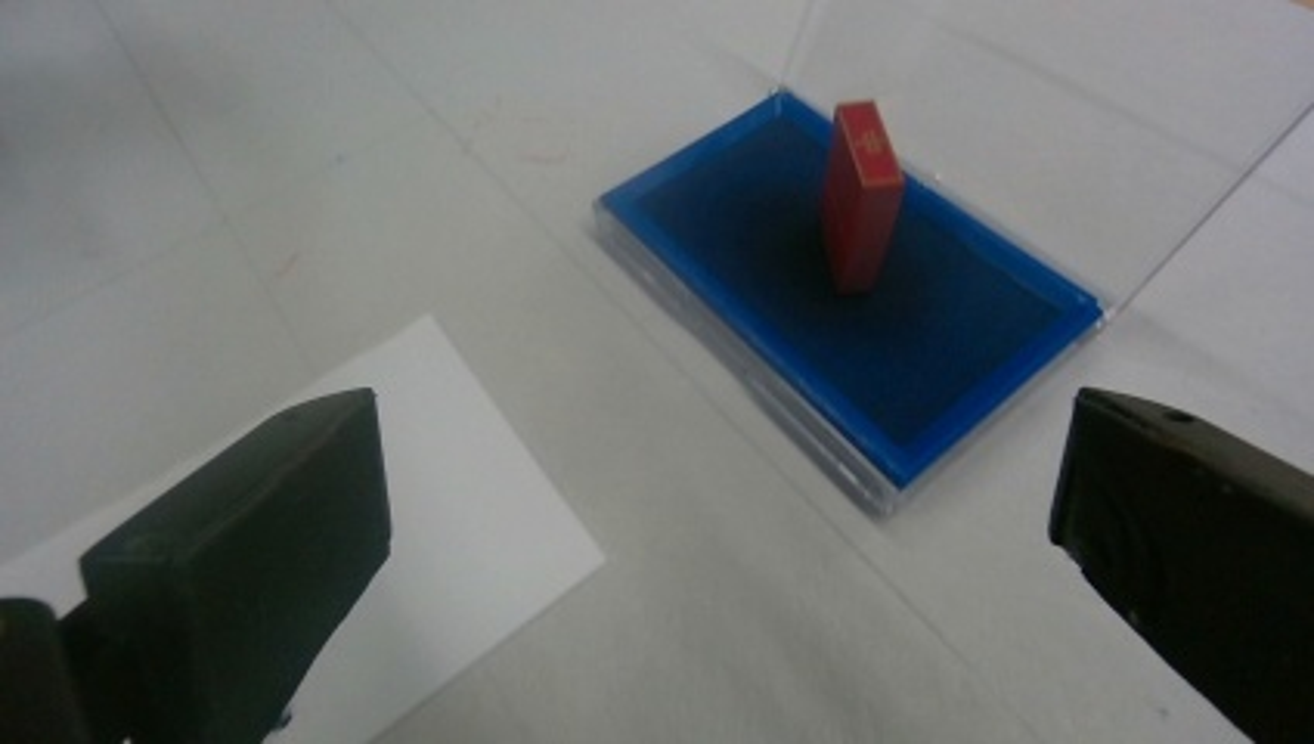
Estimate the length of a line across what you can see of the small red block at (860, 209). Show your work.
True size ≈ 5.0 cm
Edge pixels: (848, 293), (875, 106)
Apparent size = sqrt((875 - 848)^2 + (293 - 106)^2) = 189 px
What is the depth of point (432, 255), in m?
0.240
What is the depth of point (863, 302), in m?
0.195
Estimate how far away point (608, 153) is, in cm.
26.0
